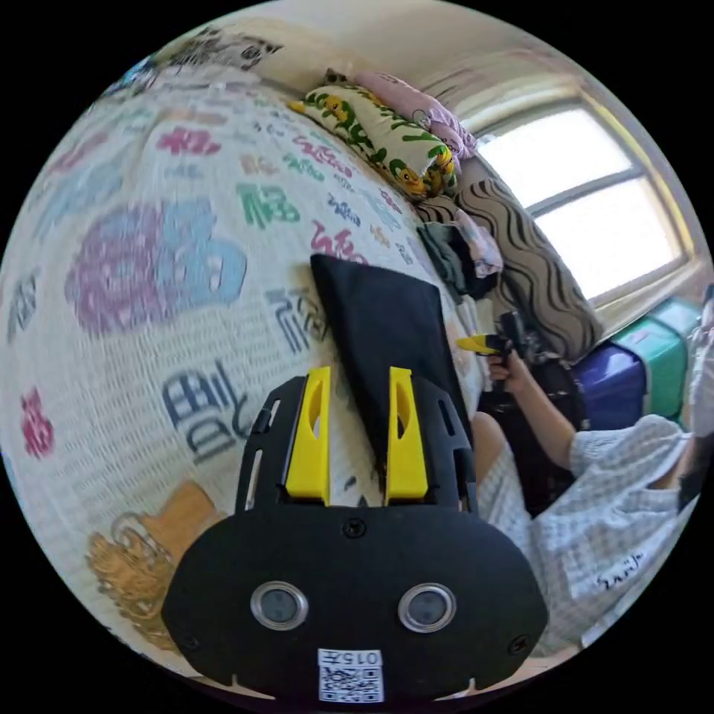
Prompt: Please verify whether the lens is less than 19 centimetres from point x=505, y=466.
Response: no

Prompt: Please verify whether the lens is less than 29 centimetres from point x=482, y=448.
Response: no

Prompt: Please verify whether the lens is less than 60 centimetres from point x=376, y=355.
Response: yes

Prompt: Please verify whether the lens is less than 30 centimetres from point x=245, y=304.
Response: yes

Prompt: Please verify whether the lens is less than 9 centimetres from point x=338, y=411.
Response: no

Prompt: Please verify whether the lens is less than 60 centimetres from point x=323, y=348.
Response: yes

